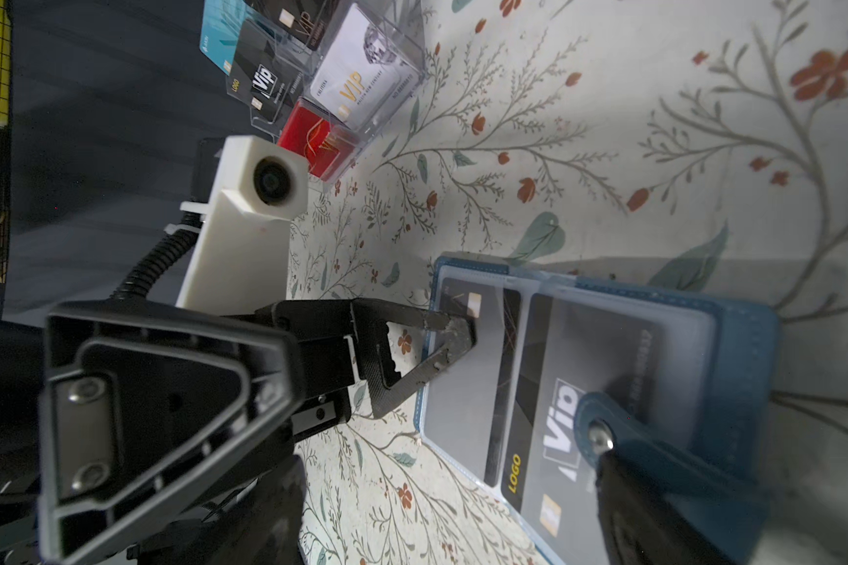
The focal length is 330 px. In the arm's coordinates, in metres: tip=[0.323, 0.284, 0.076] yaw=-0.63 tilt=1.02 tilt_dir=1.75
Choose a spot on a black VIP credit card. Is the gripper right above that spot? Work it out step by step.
Black VIP credit card: at (468, 394)
Where the gripper would land: (549, 440)
Offset right in the picture ≈ -0.046 m
Offset up in the picture ≈ 0.011 m
Picture right, in the arm's axes = (cos(yaw), sin(yaw)) = (cos(-0.63), sin(-0.63)) = (0.808, -0.589)
Picture up, in the arm's axes = (-sin(yaw), cos(yaw)) = (0.589, 0.808)
Move = offset right * picture right + offset up * picture up = -0.046 * (0.808, -0.589) + 0.011 * (0.589, 0.808) = (-0.031, 0.036) m
Goal = tip + move = (0.323, 0.284) + (-0.031, 0.036) = (0.292, 0.320) m
Distance to move = sqrt((-0.031)^2 + 0.036^2) = 0.048 m
Lined up (within 0.02 m)? 0.048 >= 0.02, so no
